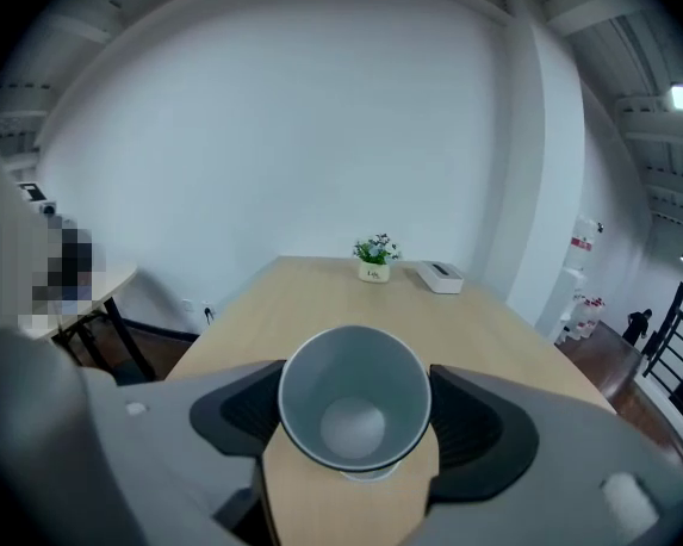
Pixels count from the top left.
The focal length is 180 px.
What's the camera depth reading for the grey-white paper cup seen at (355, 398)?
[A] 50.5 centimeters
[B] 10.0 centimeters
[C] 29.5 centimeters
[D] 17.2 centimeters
[B] 10.0 centimeters
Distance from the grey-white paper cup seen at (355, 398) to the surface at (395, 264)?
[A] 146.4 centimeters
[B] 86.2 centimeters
[B] 86.2 centimeters
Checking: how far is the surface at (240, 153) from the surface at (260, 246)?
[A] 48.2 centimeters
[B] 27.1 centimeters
[A] 48.2 centimeters
